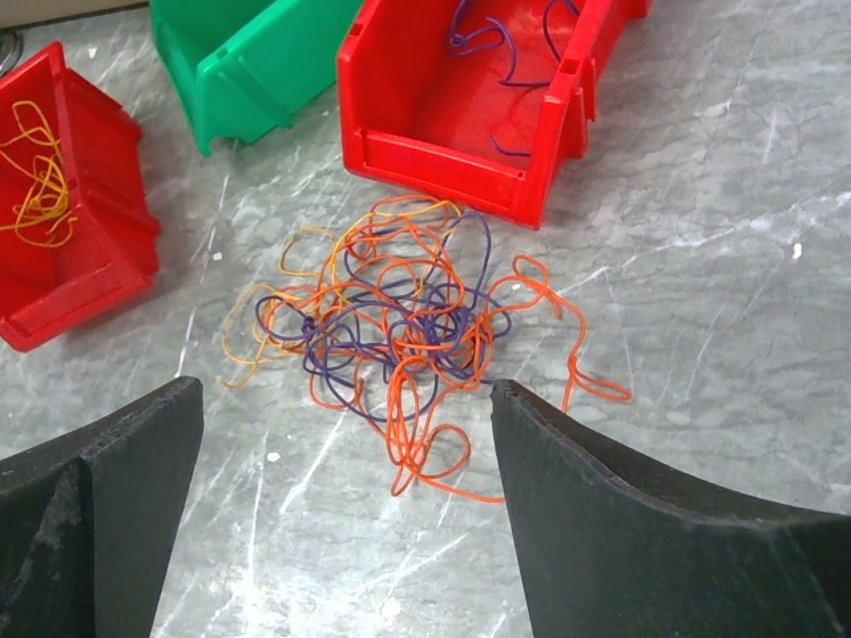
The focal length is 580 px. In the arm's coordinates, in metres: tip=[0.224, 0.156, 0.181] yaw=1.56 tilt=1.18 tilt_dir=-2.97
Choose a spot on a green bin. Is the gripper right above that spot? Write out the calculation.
Green bin: pixel (247, 49)
Where the gripper would land: (485, 435)
Offset right in the image ≈ -0.106 m
Offset up in the image ≈ 0.212 m
Image right, in the arm's axes = (cos(yaw), sin(yaw)) = (cos(1.56), sin(1.56)) = (0.011, 1.000)
Image up, in the arm's axes = (-sin(yaw), cos(yaw)) = (-1.000, 0.011)
Move = offset right · image right + offset up · image up = -0.106 · (0.011, 1.000) + 0.212 · (-1.000, 0.011) = (-0.213, -0.104) m
New position = tip + move = (0.224, 0.156) + (-0.213, -0.104) = (0.011, 0.052) m
Length of the move = √((-0.213)² + (-0.104)²) = 0.237 m
Lined up (within 0.02 m)? 0.237 ≥ 0.02, so no
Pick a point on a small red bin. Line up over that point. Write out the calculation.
Small red bin: pixel (99, 273)
Where the gripper would land: (485, 435)
Offset right in the image ≈ -0.233 m
Offset up in the image ≈ 0.104 m
Image right, in the arm's axes = (cos(yaw), sin(yaw)) = (cos(1.56), sin(1.56)) = (0.011, 1.000)
Image up, in the arm's axes = (-sin(yaw), cos(yaw)) = (-1.000, 0.011)
Move = offset right · image right + offset up · image up = -0.233 · (0.011, 1.000) + 0.104 · (-1.000, 0.011) = (-0.107, -0.232) m
New position = tip + move = (0.224, 0.156) + (-0.107, -0.232) = (0.117, -0.076) m
Length of the move = √((-0.107)² + (-0.232)²) = 0.255 m
Lined up before moving (within 0.02 m)? 0.255 ≥ 0.02, so no
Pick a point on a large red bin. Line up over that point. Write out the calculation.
Large red bin: pixel (427, 105)
Where the gripper would land: (485, 435)
Offset right in the image ≈ -0.023 m
Offset up in the image ≈ 0.202 m
Image right, in the arm's axes = (cos(yaw), sin(yaw)) = (cos(1.56), sin(1.56)) = (0.011, 1.000)
Image up, in the arm's axes = (-sin(yaw), cos(yaw)) = (-1.000, 0.011)
Move = offset right · image right + offset up · image up = -0.023 · (0.011, 1.000) + 0.202 · (-1.000, 0.011) = (-0.202, -0.021) m
New position = tip + move = (0.224, 0.156) + (-0.202, -0.021) = (0.022, 0.135) m
Length of the move = √((-0.202)² + (-0.021)²) = 0.203 m
Lined up before moving (within 0.02 m)? 0.203 ≥ 0.02, so no
